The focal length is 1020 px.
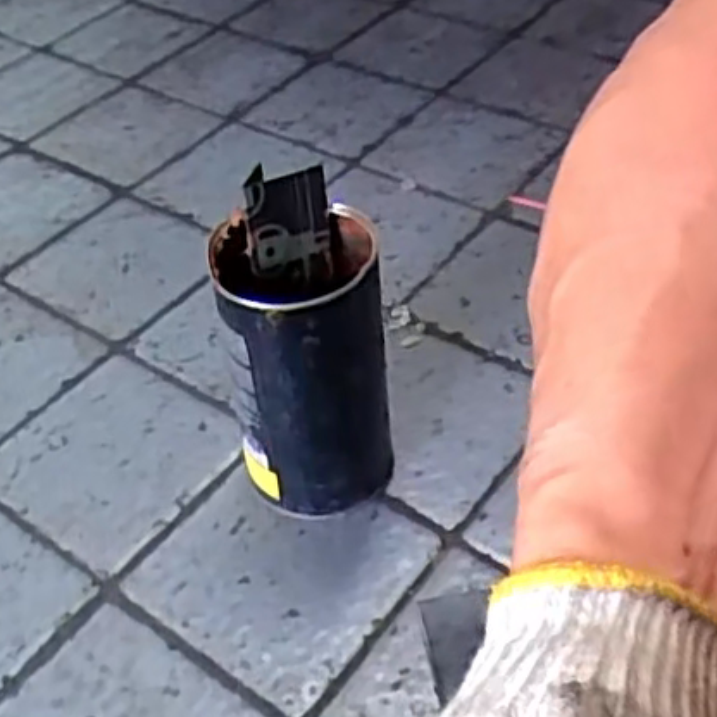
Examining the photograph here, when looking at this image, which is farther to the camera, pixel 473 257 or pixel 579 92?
pixel 579 92

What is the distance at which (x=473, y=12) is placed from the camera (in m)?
1.168

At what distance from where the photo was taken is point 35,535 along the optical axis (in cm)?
66.8

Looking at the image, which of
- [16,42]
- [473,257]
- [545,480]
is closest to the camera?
[545,480]

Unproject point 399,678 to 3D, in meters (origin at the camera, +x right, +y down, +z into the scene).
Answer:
(0.022, 0.176, 0.581)

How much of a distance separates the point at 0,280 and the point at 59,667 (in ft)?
1.253

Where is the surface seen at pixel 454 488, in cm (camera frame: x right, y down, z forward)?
(6.2, 8.5, 67.9)

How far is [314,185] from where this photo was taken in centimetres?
59.1

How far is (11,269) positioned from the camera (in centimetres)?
86.9

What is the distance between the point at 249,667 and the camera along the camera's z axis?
593 mm

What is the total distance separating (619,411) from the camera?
11.21 inches

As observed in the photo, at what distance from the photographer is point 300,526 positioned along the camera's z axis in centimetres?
65.7

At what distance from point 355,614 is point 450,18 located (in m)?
0.778

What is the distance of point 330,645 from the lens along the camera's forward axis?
1.969 ft

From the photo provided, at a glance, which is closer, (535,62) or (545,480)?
(545,480)

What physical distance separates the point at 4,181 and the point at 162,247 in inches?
8.07

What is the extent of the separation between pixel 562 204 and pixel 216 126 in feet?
2.431

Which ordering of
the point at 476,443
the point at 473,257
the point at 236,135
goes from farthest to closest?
the point at 236,135 > the point at 473,257 > the point at 476,443

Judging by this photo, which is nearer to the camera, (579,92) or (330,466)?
(330,466)

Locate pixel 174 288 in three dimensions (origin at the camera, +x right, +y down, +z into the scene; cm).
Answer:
(-15.3, -5.8, 84.5)

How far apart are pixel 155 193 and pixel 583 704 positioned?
787 millimetres

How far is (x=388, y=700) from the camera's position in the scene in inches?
22.50

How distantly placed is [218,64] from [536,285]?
0.852 metres
